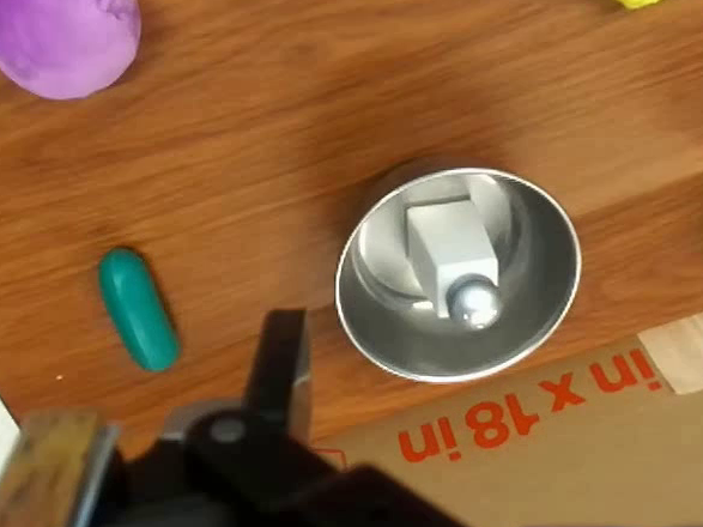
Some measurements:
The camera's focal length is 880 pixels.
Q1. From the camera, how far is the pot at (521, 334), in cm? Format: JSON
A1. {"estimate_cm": 46.1}

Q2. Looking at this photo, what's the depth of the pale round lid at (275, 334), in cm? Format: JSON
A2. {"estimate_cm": null}

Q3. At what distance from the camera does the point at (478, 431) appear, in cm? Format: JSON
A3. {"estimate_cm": 53.0}

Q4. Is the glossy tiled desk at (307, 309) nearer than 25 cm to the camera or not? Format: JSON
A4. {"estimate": null}

